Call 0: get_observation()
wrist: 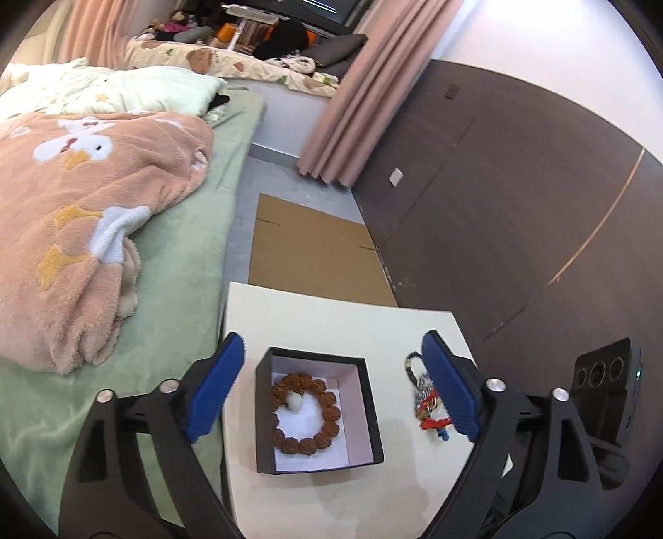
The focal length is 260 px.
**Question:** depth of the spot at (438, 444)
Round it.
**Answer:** 11 inches

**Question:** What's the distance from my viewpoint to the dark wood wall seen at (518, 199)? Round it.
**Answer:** 28 inches

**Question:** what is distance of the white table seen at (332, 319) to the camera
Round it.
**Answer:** 14 inches

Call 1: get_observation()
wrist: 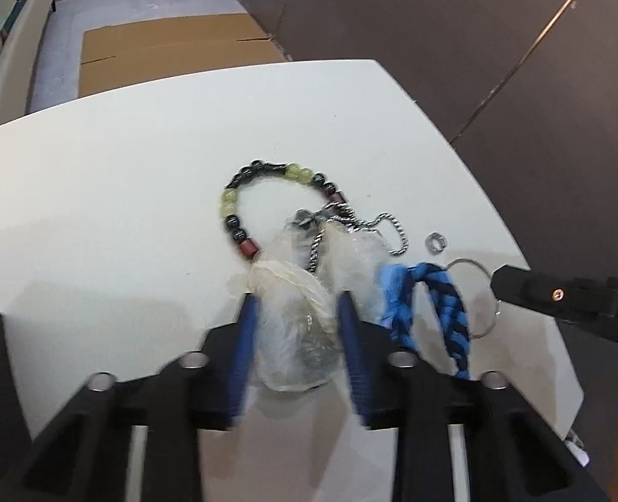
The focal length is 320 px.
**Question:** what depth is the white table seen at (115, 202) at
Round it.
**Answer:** 5 inches

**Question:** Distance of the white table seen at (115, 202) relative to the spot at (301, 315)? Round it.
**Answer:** 4 inches

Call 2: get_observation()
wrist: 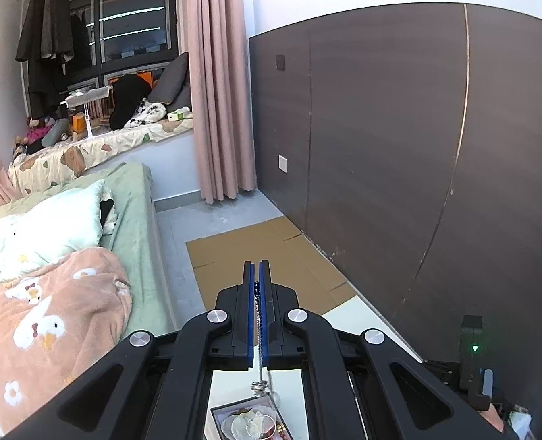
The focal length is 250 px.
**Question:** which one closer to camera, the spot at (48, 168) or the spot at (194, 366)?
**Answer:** the spot at (194, 366)

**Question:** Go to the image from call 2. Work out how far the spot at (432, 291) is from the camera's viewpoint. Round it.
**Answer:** 29 inches

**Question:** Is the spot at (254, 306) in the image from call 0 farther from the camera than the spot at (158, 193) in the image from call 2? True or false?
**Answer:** false

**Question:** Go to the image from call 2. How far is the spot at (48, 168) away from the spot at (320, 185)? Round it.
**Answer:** 71 inches

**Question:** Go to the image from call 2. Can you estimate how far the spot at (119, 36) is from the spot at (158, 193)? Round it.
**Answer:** 69 inches

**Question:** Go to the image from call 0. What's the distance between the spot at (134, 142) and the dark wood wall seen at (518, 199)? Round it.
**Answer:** 42 inches

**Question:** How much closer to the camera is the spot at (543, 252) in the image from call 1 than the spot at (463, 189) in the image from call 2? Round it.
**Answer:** 3 inches

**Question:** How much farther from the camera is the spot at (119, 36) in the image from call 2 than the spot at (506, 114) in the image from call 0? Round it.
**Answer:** 34 inches

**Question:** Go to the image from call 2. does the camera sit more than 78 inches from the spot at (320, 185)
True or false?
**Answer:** false

